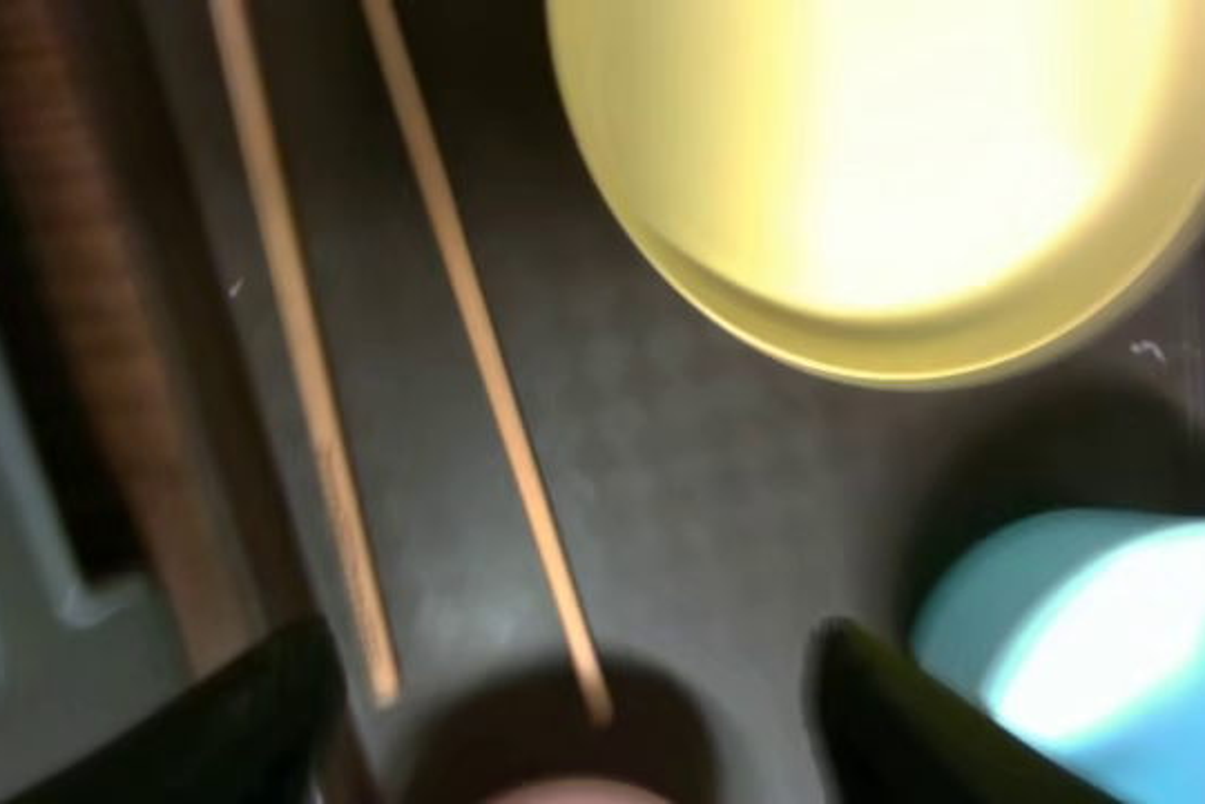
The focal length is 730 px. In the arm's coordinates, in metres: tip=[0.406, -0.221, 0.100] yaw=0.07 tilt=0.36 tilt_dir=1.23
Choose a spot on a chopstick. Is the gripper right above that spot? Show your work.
Chopstick: at (248, 68)
Where the gripper would land: (504, 481)
Gap right in the image ≈ -0.060 m
Gap up in the image ≈ 0.101 m
Image right, in the arm's axes = (cos(yaw), sin(yaw)) = (cos(0.07), sin(0.07)) = (0.998, 0.070)
Image up, in the arm's axes = (-sin(yaw), cos(yaw)) = (-0.070, 0.998)
Move = gap right × image right + gap up × image up = -0.060 × (0.998, 0.070) + 0.101 × (-0.070, 0.998) = (-0.067, 0.097) m
Target = tip + move = (0.406, -0.221) + (-0.067, 0.097) = (0.339, -0.124) m
Length of the move = √((-0.067)² + 0.097²) = 0.118 m
Lined up (within 0.02 m)? 0.118 ≥ 0.02, so no
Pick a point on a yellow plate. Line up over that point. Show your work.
Yellow plate: at (911, 177)
Where the gripper would land: (504, 481)
Gap right in the image ≈ 0.106 m
Gap up in the image ≈ 0.081 m
Image right, in the arm's axes = (cos(yaw), sin(yaw)) = (cos(0.07), sin(0.07)) = (0.998, 0.070)
Image up, in the arm's axes = (-sin(yaw), cos(yaw)) = (-0.070, 0.998)
Move = gap right × image right + gap up × image up = 0.106 × (0.998, 0.070) + 0.081 × (-0.070, 0.998) = (0.100, 0.088) m
Target = tip + move = (0.406, -0.221) + (0.100, 0.088) = (0.506, -0.133) m
Length of the move = √(0.100² + 0.088²) = 0.133 m
Lined up already (within 0.02 m)? 0.133 ≥ 0.02, so no
